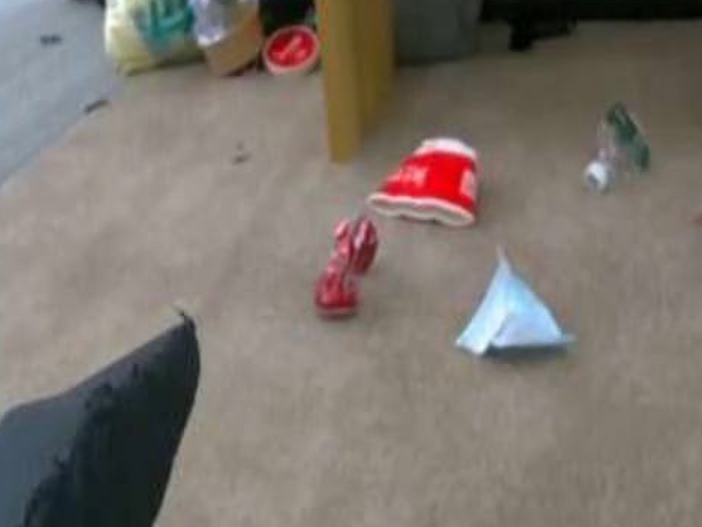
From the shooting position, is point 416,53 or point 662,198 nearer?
point 662,198

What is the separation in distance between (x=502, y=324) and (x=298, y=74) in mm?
872

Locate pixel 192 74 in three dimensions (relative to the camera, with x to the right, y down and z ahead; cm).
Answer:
(-33.2, -29.8, 159.8)

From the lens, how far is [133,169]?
1254 mm

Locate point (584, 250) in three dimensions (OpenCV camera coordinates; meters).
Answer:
(0.297, -0.013, 0.889)

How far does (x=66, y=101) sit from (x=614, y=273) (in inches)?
46.16

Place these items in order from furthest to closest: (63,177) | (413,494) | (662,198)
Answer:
(63,177), (662,198), (413,494)

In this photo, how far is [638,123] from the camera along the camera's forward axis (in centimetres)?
115.8

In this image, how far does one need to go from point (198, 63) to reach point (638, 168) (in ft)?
3.27

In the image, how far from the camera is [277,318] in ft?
2.84

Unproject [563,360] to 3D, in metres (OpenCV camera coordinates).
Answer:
(0.225, 0.076, 0.736)

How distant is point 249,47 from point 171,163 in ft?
1.22

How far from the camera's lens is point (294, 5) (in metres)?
1.61

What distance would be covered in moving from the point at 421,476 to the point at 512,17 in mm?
1160

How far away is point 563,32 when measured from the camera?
1530 millimetres

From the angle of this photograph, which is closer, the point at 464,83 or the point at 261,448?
the point at 261,448

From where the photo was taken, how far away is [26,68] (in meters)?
1.77

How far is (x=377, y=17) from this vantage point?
54.07 inches

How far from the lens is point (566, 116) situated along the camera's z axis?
1.21m

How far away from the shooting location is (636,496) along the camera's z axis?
1.928 ft

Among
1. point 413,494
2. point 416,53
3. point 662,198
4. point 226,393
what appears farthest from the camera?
point 416,53

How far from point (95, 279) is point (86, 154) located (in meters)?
0.38
